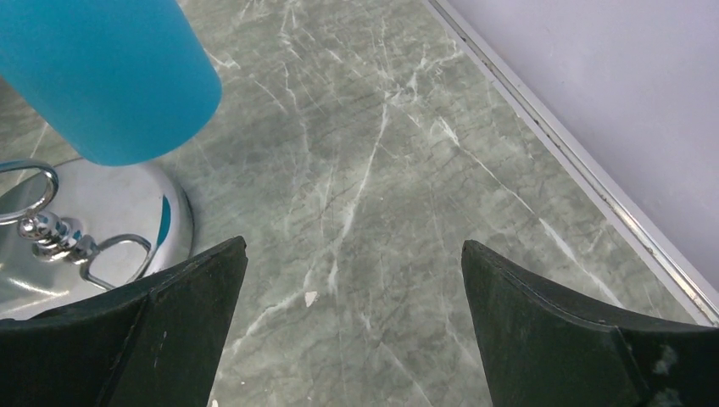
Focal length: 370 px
### Checking: how far is the spot at (205, 215) from my camera right now, in centimetres? Reply in plain English.
The spot at (205, 215) lies at roughly 25.6cm from the camera.

### the spot at (50, 206) vs the spot at (205, 76), which is further away
Reply in plain English.
For the spot at (50, 206) versus the spot at (205, 76), the deeper object is the spot at (50, 206).

### What's the range from the camera to the spot at (615, 129), in centimetres? Reply in plain English.
The scene depth at the spot at (615, 129) is 27.6cm.

